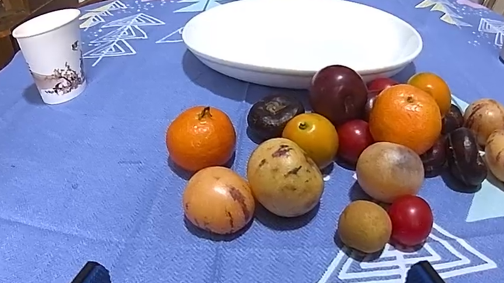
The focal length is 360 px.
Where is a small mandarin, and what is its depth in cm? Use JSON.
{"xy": [200, 138], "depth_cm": 22.0}
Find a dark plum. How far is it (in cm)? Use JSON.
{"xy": [337, 85], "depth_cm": 22.5}
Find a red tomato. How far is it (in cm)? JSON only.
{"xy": [410, 219], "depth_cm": 17.8}
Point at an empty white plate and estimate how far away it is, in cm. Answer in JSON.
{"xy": [301, 39], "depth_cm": 40.1}
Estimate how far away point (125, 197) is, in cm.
22.3
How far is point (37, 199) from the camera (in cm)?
22.0
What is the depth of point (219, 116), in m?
0.229
